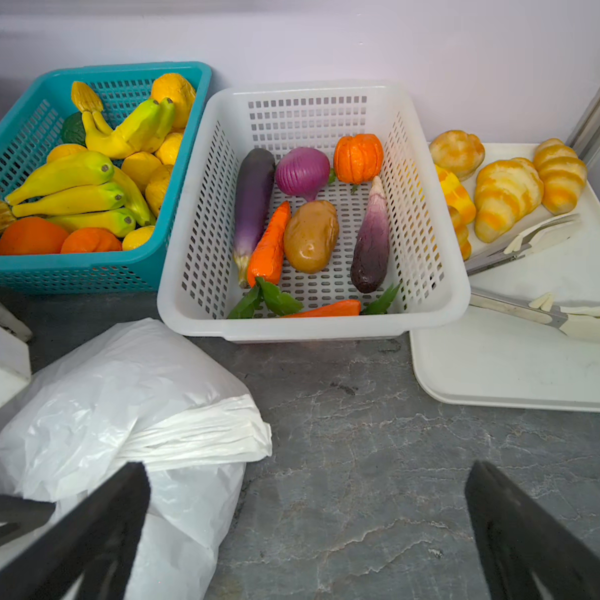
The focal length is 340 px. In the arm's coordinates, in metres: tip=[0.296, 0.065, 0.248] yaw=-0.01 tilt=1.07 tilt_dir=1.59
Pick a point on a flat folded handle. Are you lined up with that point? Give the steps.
Flat folded handle: pixel (205, 434)
Going straight down, the gripper lands at: (317, 518)
Gap right in the image ~ -0.072 m
Gap up in the image ~ 0.042 m
Image right, in the arm's axes = (cos(yaw), sin(yaw)) = (cos(-0.01), sin(-0.01)) = (1.000, -0.010)
Image up, in the arm's axes = (-sin(yaw), cos(yaw)) = (0.010, 1.000)
Move = gap right * image right + gap up * image up = -0.072 * (1.000, -0.010) + 0.042 * (0.010, 1.000) = (-0.072, 0.043) m
New position = tip + move = (0.296, 0.065) + (-0.072, 0.043) = (0.224, 0.108) m
Distance to move = sqrt((-0.072)**2 + 0.043**2) = 0.084 m
Lined up (within 0.02 m)? 0.084 >= 0.02, so no
